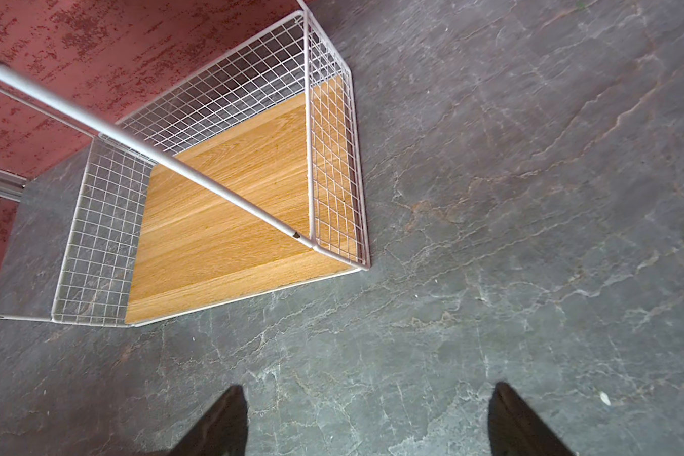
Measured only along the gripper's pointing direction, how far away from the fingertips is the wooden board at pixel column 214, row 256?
Roughly 23.0 centimetres ahead of the tips.
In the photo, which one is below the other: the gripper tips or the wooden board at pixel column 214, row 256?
The gripper tips appear below the wooden board at pixel column 214, row 256 in the photo.
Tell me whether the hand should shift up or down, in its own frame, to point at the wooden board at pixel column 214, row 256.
Move the gripper down.
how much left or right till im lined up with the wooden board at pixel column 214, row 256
My estimate is 14.6 centimetres to the left.
